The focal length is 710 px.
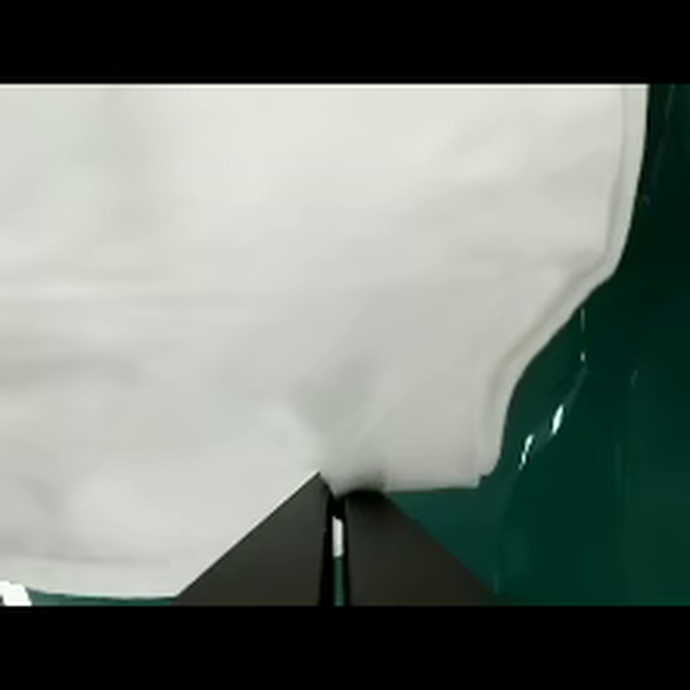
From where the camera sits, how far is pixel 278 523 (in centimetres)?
13.4

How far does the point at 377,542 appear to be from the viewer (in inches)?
4.98

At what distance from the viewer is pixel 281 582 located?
107mm

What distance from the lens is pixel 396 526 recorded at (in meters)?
0.133

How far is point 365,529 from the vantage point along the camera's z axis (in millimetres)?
133

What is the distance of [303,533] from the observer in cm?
12.7

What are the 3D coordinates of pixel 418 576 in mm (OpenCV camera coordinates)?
(12, 37, 112)

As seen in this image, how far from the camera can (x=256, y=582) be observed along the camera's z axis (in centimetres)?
10.7

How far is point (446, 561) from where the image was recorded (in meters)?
0.119

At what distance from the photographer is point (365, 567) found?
12.0 centimetres
